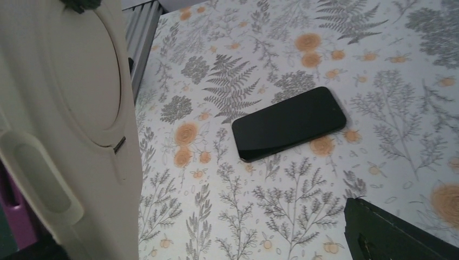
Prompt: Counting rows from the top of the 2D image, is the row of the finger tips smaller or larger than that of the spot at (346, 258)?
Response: Smaller.

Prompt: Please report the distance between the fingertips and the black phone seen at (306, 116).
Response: 247 millimeters.

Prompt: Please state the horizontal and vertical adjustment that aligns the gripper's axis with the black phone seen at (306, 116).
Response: 95 millimeters right; 44 millimeters down.

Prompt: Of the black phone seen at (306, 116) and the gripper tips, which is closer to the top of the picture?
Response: The black phone seen at (306, 116).

